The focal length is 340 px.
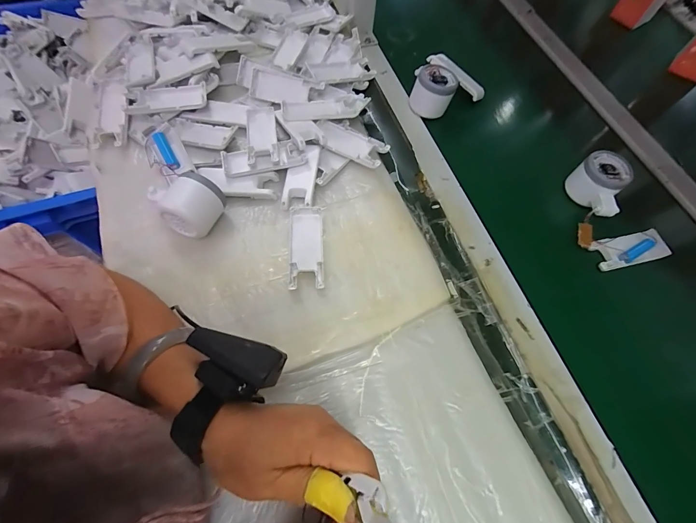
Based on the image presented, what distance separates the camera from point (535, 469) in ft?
1.033

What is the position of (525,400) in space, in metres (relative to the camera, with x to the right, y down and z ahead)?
(0.182, 0.143, 0.346)

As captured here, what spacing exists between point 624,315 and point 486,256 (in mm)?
559

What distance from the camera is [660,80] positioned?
0.660 meters

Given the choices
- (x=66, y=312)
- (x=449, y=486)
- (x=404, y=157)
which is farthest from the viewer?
(x=404, y=157)

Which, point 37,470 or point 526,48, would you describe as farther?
point 526,48

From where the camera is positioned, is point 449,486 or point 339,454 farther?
point 449,486

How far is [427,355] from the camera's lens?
1.164 feet

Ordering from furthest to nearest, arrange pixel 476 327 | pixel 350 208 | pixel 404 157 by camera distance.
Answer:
pixel 404 157, pixel 350 208, pixel 476 327

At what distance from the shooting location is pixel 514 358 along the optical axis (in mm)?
365

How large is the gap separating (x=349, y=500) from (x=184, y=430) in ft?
0.406

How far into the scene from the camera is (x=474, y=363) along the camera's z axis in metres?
0.358

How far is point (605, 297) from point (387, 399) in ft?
2.248

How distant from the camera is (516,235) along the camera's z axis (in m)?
0.811

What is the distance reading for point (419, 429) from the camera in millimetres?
327

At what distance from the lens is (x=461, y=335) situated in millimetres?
368

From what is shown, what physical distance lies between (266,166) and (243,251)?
0.376ft

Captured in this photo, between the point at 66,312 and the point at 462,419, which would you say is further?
the point at 462,419

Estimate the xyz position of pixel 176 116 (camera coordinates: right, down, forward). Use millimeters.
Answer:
(-232, -196, 456)

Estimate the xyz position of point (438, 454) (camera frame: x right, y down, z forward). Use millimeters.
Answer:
(86, 182, 319)

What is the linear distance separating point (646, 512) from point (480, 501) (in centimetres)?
15.4

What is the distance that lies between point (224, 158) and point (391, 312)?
282mm

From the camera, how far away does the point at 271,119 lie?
46.6 centimetres
